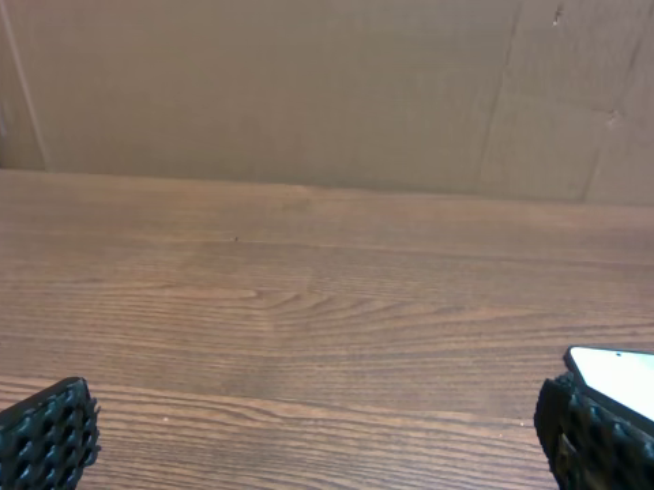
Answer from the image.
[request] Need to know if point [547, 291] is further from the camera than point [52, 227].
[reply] no
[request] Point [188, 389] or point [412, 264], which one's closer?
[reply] point [188, 389]
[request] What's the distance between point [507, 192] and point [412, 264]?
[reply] 24.4 centimeters
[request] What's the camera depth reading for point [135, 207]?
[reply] 54.1 centimeters
